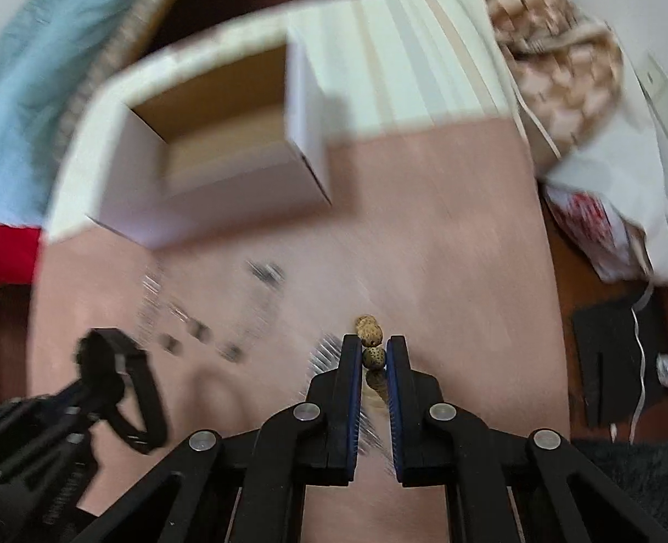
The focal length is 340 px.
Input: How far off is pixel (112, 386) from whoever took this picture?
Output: Somewhere near 16 centimetres.
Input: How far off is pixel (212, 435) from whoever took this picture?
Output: Somewhere near 7 centimetres.
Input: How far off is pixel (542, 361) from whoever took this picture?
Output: Somewhere near 18 centimetres.
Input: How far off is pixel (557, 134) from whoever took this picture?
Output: Somewhere near 47 centimetres.
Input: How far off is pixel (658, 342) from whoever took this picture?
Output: Somewhere near 45 centimetres.
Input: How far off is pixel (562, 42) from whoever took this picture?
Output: Somewhere near 44 centimetres.
